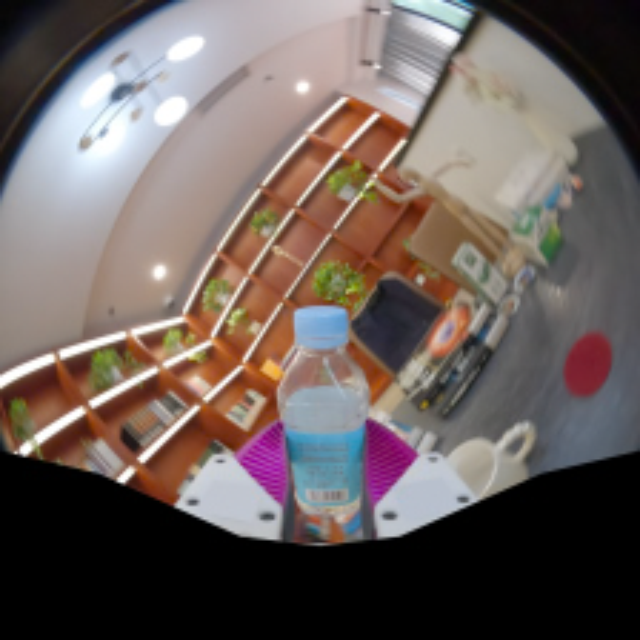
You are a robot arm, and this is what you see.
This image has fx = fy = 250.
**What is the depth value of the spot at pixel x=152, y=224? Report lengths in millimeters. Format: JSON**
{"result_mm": 1479}

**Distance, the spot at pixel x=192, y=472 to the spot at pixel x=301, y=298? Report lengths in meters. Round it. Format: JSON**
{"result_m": 1.84}

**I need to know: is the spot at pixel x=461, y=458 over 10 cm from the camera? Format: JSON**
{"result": true}

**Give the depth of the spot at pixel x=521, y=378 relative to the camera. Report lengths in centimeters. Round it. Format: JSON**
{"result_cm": 27}

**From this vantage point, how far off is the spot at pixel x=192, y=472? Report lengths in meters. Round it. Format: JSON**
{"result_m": 1.20}

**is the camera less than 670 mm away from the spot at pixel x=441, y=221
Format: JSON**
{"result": false}

